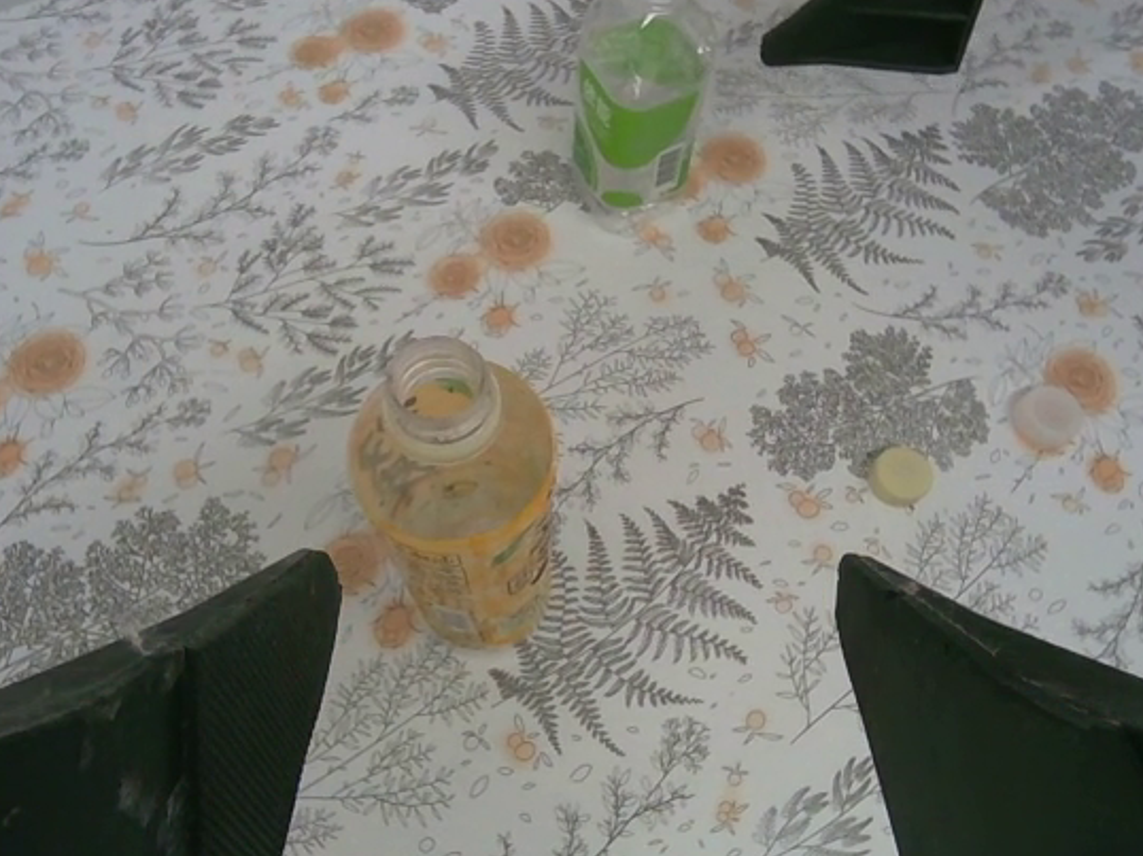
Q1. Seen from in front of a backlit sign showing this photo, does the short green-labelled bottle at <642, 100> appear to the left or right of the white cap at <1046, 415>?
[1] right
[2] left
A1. 2

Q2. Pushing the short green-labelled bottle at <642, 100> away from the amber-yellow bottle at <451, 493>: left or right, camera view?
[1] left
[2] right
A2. 2

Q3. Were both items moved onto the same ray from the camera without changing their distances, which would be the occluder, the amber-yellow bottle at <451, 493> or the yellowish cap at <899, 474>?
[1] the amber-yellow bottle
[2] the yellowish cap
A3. 1

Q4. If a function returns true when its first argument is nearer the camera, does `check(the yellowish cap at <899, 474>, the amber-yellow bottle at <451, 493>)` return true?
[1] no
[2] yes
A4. 1

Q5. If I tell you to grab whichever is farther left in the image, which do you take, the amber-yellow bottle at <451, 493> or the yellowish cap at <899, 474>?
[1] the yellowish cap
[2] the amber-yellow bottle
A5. 2

